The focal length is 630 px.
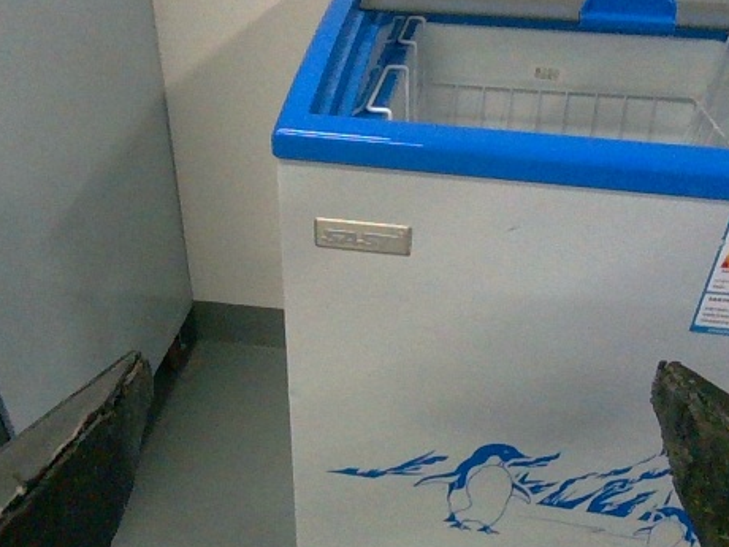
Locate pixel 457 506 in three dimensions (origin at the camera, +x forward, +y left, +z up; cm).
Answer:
(60.7, -8.7, -21.9)

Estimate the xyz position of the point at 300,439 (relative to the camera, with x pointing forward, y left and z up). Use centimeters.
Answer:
(58.6, 5.9, -15.2)

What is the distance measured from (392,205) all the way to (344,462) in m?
0.270

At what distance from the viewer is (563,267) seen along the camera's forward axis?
1.478 ft

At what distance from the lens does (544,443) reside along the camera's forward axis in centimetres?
54.5

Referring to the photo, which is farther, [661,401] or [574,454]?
[574,454]

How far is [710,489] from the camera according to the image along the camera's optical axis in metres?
0.089

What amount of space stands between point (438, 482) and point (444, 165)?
1.034 feet

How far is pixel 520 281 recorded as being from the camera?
462mm

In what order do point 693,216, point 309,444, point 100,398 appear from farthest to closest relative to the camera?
1. point 309,444
2. point 693,216
3. point 100,398

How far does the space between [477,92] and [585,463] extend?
0.555 m

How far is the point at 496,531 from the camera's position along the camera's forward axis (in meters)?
0.619

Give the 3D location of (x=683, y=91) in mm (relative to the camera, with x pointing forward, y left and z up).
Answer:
(873, -442, 252)

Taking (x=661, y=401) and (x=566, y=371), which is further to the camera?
(x=566, y=371)

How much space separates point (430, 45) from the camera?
0.874m

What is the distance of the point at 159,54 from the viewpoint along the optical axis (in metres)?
0.984

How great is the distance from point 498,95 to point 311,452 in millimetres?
582

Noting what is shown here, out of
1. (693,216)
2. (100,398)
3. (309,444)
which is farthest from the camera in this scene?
(309,444)

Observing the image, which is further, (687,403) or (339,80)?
(339,80)

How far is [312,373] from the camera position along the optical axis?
54.1 cm

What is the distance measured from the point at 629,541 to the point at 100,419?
2.075 ft

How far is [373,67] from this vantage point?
0.617 metres

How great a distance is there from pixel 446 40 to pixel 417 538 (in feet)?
2.079
